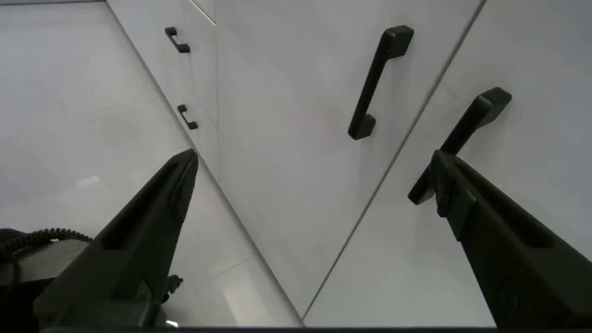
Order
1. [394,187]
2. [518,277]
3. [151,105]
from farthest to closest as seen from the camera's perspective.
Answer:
1. [151,105]
2. [394,187]
3. [518,277]

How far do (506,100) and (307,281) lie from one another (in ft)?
1.441

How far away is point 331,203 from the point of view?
371mm

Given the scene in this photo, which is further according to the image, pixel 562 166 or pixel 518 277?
pixel 562 166

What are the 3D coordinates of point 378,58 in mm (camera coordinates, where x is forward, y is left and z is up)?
(216, -61, 79)

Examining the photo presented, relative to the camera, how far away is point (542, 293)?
6.6cm

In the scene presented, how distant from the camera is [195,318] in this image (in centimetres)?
69.1

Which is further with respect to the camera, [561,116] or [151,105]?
[151,105]

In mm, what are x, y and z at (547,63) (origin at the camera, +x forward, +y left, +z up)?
(147, -125, 52)

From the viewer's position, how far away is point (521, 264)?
0.072 m

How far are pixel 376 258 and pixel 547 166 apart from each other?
0.199 meters

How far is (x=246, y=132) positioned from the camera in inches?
21.66

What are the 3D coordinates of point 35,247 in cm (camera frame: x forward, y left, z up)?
(54.0, 46.6, -14.4)

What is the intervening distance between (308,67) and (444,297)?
0.843 feet

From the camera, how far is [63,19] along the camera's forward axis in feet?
4.822

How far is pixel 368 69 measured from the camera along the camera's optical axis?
0.252m

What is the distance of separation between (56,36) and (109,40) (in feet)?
0.816

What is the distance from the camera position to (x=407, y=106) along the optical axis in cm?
23.0

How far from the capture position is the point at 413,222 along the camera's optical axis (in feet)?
0.860

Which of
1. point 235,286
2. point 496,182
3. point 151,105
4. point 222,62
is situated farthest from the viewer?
point 151,105

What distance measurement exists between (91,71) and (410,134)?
1.404 metres

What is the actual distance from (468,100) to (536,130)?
41mm

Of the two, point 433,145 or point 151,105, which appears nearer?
point 433,145
